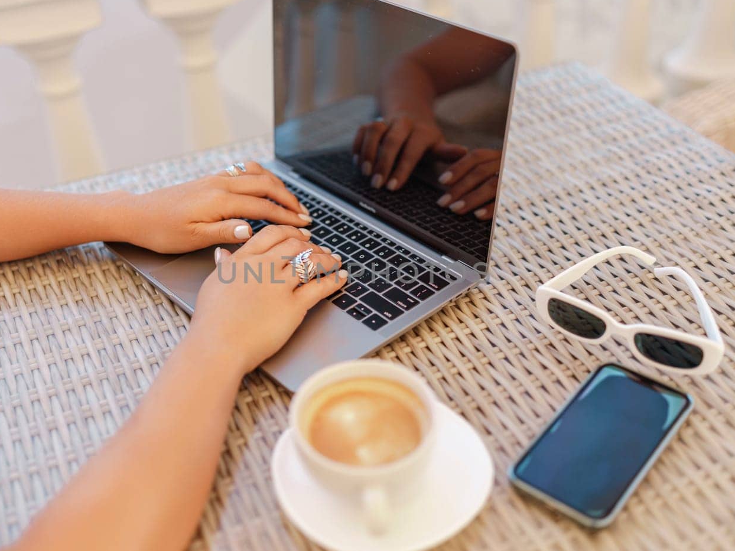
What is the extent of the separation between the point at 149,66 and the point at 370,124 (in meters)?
0.85

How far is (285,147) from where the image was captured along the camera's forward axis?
2.92ft

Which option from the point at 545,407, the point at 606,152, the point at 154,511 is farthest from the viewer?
the point at 606,152

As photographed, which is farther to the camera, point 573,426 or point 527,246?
point 527,246

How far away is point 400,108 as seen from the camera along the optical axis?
0.74 m

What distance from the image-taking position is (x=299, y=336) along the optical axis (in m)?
0.65

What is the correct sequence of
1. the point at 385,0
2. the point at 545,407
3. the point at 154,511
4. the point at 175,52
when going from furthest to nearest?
the point at 175,52 → the point at 385,0 → the point at 545,407 → the point at 154,511

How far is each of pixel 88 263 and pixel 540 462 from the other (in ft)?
1.56

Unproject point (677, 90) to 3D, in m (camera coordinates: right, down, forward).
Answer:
(0.70, -0.41, 1.72)

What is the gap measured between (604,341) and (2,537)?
1.56ft

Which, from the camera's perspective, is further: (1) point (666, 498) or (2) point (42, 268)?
(2) point (42, 268)

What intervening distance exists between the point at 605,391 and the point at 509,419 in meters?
0.08

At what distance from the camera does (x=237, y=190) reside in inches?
30.3

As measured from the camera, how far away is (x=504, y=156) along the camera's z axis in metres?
0.65

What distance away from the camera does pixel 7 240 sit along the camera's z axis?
0.73m

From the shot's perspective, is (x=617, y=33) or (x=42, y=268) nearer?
(x=42, y=268)

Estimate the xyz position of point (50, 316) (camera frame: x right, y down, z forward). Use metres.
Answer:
(-0.29, 0.04, 0.69)

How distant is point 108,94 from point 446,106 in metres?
0.98

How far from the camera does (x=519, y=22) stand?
1.70 meters

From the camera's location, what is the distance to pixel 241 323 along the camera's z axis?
613 mm

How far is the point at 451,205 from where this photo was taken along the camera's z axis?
72 cm

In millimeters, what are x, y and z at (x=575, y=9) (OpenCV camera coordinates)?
(503, -645, 1854)

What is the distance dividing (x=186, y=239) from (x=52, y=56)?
1.76 ft
